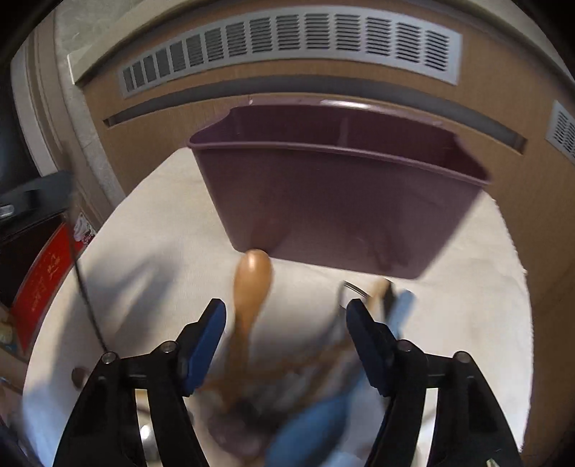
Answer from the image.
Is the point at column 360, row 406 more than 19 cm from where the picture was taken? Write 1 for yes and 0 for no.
0
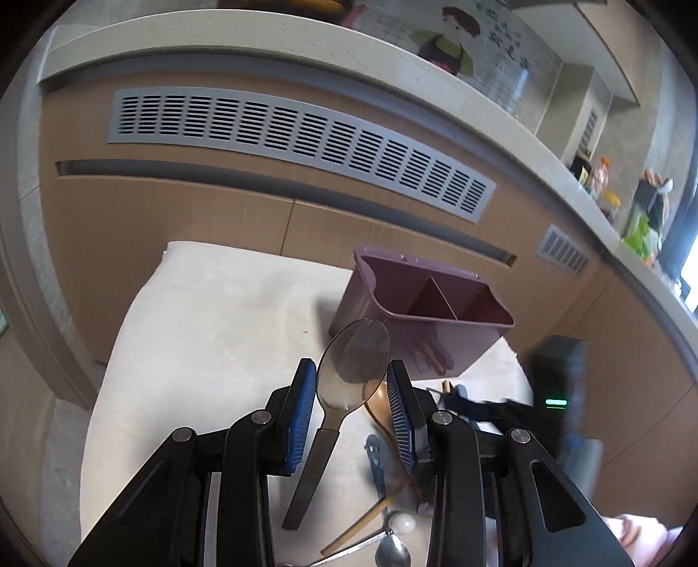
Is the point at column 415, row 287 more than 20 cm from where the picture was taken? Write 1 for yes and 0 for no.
1
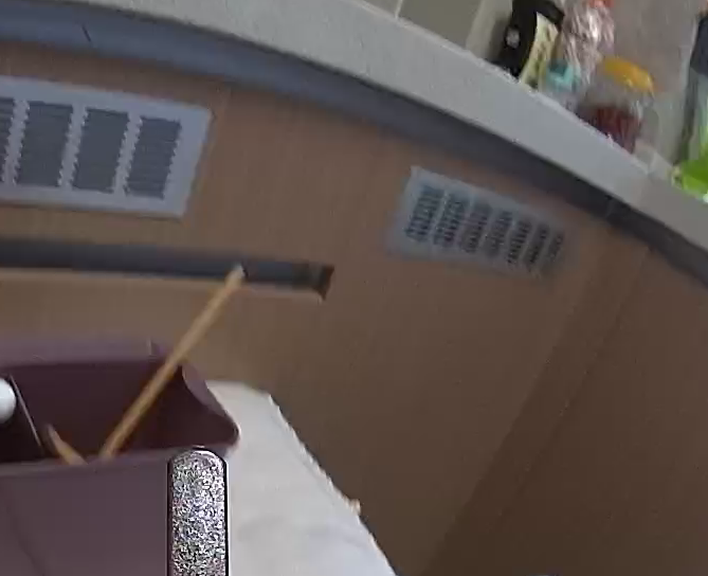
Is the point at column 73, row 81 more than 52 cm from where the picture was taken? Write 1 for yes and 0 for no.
0
